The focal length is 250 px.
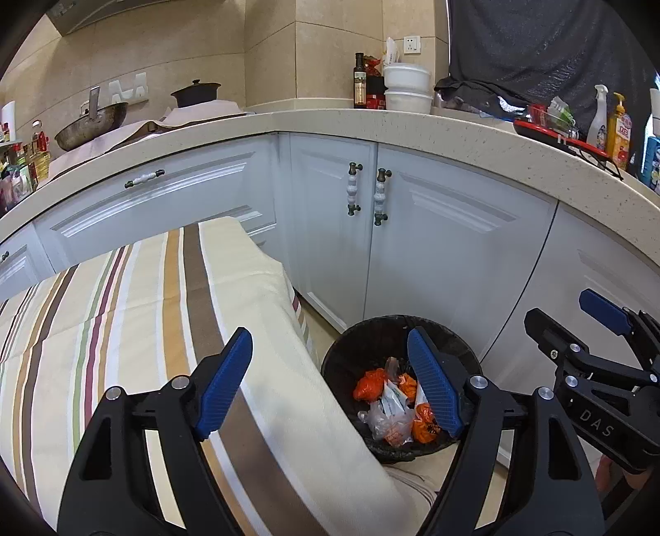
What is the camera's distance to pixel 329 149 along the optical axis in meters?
0.558

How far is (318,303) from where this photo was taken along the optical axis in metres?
0.936

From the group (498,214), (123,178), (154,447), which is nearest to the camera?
(154,447)

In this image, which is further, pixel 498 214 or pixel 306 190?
pixel 306 190

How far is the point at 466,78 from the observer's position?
0.670 meters

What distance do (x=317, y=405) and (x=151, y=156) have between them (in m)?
0.673

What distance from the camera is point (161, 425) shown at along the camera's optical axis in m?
0.051

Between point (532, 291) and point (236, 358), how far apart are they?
412mm

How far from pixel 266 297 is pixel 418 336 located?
0.615 ft

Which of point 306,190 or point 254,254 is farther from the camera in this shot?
point 306,190

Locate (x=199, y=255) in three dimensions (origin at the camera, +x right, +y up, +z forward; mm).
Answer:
(-190, 16, 332)

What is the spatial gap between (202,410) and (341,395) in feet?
1.191

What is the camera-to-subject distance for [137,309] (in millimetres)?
236

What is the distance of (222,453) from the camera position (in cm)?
12.7

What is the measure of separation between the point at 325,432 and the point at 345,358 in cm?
29.1

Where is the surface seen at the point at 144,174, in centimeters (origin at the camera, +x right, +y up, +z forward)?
(-49.1, 24.3, 50.4)

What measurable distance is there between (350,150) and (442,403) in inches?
20.78

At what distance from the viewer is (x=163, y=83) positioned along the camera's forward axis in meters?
0.731

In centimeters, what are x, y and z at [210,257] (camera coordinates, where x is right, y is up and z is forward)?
(-16.6, 1.2, 32.5)

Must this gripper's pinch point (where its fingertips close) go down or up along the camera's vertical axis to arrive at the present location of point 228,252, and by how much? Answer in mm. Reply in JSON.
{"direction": "up", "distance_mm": 54}

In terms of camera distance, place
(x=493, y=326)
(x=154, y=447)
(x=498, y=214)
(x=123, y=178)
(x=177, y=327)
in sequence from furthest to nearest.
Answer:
(x=123, y=178) → (x=493, y=326) → (x=498, y=214) → (x=177, y=327) → (x=154, y=447)

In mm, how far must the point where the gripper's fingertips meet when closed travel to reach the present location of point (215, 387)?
69

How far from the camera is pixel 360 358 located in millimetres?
469

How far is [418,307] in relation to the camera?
530 mm

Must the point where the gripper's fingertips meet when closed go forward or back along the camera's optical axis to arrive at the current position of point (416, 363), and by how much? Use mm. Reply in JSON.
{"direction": "back", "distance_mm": 30}

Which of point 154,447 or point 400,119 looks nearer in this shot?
point 154,447

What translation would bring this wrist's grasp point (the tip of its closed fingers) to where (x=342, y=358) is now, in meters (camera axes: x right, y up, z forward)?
(0.021, -0.126, 0.297)
